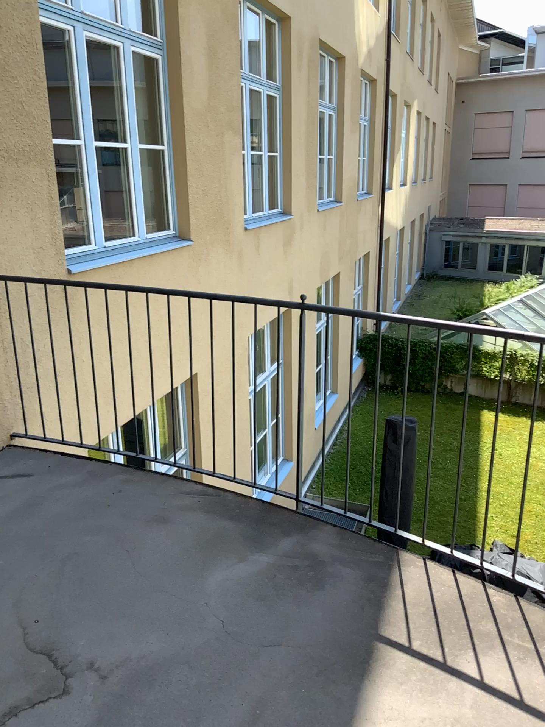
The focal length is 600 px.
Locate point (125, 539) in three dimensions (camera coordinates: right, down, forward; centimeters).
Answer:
(-65, 82, 269)

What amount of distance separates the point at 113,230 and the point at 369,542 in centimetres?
310

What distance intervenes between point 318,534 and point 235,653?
2.51ft

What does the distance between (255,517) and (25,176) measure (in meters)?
2.40

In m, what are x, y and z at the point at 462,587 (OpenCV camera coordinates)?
(0.74, 0.90, 2.35)

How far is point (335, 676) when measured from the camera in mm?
1958

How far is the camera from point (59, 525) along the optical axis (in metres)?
2.80

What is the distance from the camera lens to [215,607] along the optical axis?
7.45 feet

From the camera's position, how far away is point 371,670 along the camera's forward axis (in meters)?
1.98

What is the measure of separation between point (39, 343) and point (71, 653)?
7.43 feet

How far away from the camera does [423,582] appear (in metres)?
2.39

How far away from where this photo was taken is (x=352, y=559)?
2.54m

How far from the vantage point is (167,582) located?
7.91 ft

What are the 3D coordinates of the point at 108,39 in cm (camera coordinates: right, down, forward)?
(-117, -226, 432)

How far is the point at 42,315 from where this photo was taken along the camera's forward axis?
388cm

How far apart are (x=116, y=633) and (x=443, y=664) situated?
3.71 ft

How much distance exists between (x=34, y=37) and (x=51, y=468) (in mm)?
2490

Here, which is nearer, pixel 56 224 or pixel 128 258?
pixel 56 224

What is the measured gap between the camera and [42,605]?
2.30m
